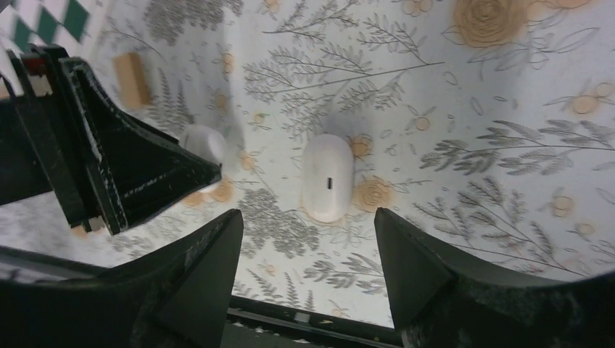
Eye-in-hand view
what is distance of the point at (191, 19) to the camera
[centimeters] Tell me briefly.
Approximately 27.4 centimetres.
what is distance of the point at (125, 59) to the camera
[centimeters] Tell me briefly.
Approximately 29.9 centimetres.
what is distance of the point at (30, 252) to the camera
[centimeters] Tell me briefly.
Approximately 48.6 centimetres.
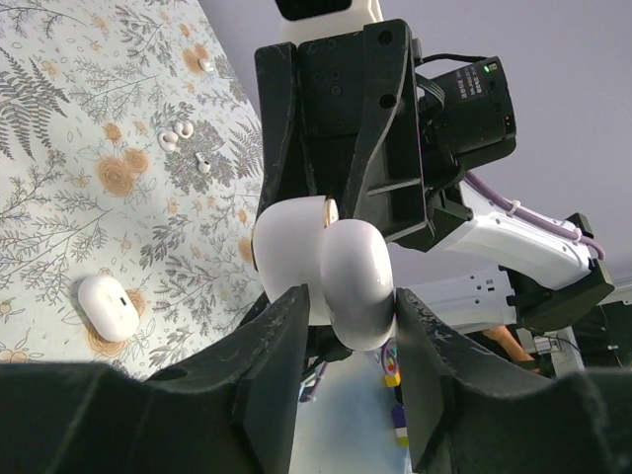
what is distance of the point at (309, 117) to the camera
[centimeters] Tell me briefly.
Approximately 22.8 centimetres.
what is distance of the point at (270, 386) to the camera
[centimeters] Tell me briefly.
Approximately 8.5 centimetres.
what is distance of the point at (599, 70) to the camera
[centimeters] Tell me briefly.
Approximately 63.0 centimetres.
